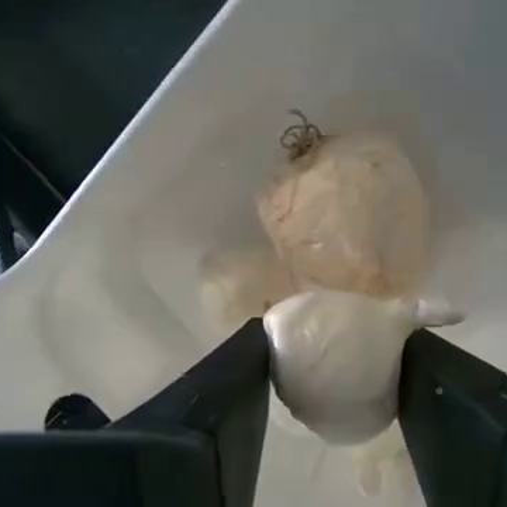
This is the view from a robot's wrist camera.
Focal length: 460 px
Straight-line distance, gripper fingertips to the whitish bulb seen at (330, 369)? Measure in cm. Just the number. 2.2
